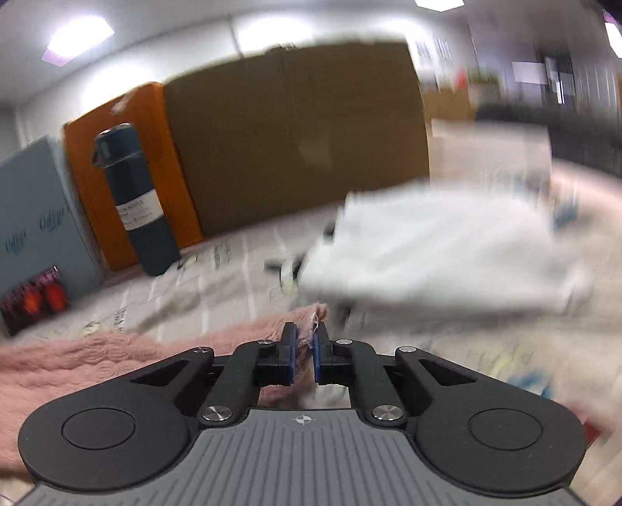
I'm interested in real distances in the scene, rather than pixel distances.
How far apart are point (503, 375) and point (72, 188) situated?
582 mm

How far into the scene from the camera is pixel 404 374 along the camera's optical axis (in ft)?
0.254

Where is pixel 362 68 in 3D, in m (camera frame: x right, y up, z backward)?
(0.099, 0.316, -0.396)

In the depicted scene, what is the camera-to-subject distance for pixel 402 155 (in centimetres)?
46.9

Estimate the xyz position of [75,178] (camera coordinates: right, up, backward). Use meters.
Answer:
(-0.381, 0.138, -0.364)

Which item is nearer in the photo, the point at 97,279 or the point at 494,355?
the point at 494,355

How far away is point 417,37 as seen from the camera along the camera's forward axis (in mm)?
3427

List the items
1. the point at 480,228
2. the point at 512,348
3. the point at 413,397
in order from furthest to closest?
the point at 480,228, the point at 512,348, the point at 413,397

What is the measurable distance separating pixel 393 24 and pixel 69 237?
5.012 m

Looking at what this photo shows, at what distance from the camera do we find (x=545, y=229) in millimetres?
196

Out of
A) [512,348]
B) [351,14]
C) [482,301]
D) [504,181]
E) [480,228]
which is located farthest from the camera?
[351,14]

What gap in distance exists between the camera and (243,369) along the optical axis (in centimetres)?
7.6

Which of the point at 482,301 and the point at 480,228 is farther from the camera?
the point at 480,228

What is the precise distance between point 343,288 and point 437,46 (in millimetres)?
5441

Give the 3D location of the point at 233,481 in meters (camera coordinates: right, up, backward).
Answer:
(-0.012, -0.038, -0.039)

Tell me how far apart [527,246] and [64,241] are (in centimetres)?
59.9

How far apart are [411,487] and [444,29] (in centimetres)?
585.3

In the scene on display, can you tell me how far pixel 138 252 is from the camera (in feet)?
1.252

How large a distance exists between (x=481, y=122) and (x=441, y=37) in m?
3.779

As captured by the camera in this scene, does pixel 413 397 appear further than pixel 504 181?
No

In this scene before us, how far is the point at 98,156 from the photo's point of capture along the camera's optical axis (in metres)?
0.319

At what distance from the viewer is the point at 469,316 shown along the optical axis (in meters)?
0.183

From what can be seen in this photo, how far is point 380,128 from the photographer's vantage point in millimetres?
445
